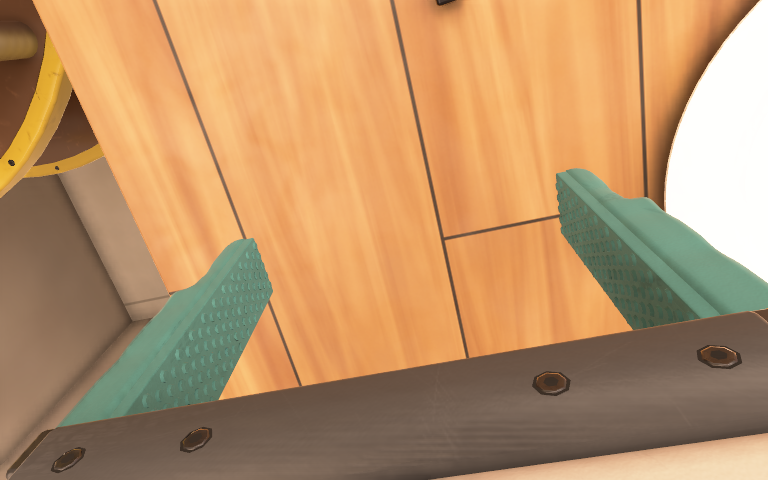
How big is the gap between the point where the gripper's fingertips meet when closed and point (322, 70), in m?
0.152

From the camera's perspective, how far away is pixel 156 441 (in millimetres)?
74

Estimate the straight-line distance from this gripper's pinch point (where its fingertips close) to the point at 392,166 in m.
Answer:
0.137

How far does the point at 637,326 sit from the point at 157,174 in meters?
0.297

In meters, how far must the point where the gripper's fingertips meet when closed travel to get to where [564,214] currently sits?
0.056

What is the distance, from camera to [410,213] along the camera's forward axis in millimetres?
327

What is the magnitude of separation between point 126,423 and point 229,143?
25.6cm

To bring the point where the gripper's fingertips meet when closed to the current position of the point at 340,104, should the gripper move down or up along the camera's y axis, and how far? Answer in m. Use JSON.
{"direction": "up", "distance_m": 0.080}

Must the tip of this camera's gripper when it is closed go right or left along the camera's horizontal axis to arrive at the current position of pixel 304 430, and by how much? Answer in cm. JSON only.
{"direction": "left", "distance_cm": 1.9}

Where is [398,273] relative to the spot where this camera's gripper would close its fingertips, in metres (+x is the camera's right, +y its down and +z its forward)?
(0.002, 0.025, 0.159)

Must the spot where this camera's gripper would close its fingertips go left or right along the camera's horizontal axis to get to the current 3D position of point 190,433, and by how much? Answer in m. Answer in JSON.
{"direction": "left", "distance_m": 0.036}

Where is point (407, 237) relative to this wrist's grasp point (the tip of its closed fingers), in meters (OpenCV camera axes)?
(0.008, 0.000, 0.148)

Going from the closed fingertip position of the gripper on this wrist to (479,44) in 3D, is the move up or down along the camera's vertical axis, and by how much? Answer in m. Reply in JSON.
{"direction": "up", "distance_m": 0.109}

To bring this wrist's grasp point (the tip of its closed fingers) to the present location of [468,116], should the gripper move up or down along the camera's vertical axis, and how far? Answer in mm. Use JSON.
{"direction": "up", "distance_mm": 72}

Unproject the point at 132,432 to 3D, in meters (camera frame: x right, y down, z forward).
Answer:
(-0.039, 0.030, 0.077)

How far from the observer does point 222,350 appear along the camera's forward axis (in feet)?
0.484

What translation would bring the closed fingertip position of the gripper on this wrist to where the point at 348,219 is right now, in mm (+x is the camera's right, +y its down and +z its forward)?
(-31, -12, 145)

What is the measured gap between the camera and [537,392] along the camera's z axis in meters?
0.065

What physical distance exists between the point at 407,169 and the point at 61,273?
1085 millimetres

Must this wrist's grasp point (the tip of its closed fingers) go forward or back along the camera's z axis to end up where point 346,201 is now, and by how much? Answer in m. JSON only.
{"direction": "forward", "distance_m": 0.140}
